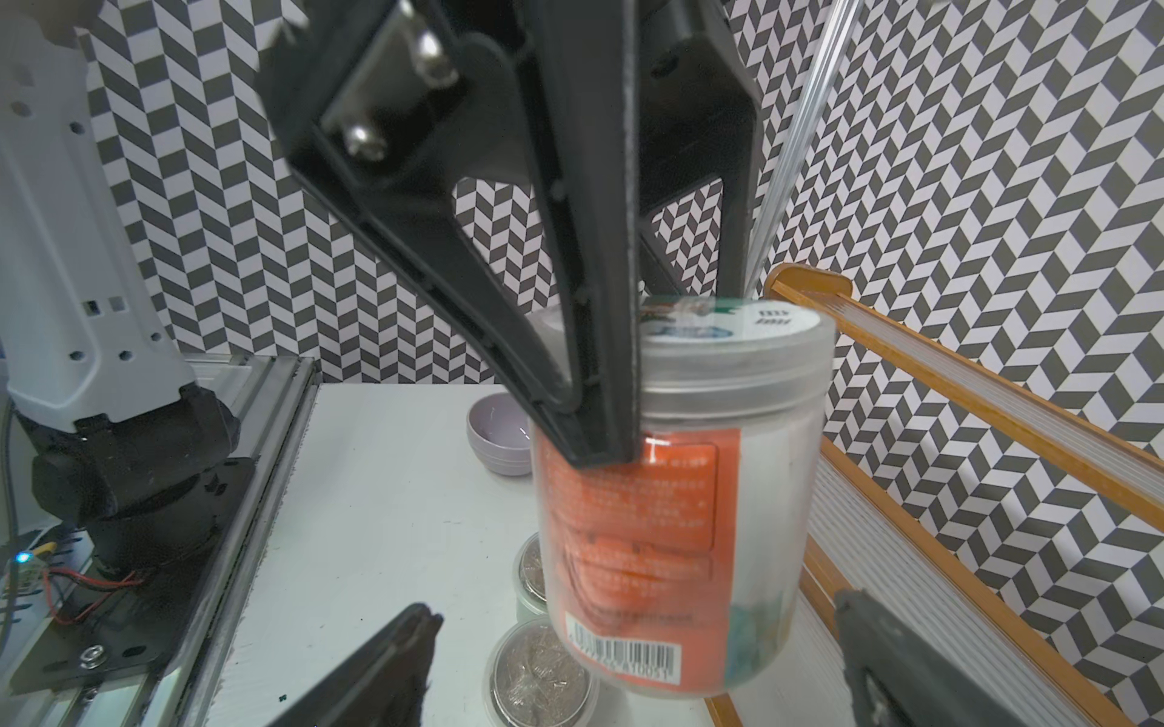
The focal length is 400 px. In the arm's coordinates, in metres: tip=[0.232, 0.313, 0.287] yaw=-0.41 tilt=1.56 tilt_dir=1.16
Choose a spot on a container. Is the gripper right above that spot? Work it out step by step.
Container: at (539, 687)
Going straight down, the gripper lands at: (610, 623)
Error right in the picture ≈ 0.005 m, after correcting for the viewing angle (in raw pixels, the point is left of the landing spot)
Error up in the picture ≈ 0.095 m, after correcting for the viewing angle (in raw pixels, the point is below the landing spot)
Picture right, in the arm's axes = (cos(yaw), sin(yaw)) = (cos(-0.41), sin(-0.41)) = (0.917, -0.399)
Picture up, in the arm's axes = (-sin(yaw), cos(yaw)) = (0.399, 0.917)
Move = error right · picture right + error up · picture up = 0.005 · (0.917, -0.399) + 0.095 · (0.399, 0.917) = (0.042, 0.085) m
Target = tip + move = (0.232, 0.313) + (0.042, 0.085) = (0.274, 0.398) m
Length of the move = √(0.042² + 0.085²) = 0.095 m
Lined up (within 0.02 m)? 0.095 ≥ 0.02, so no
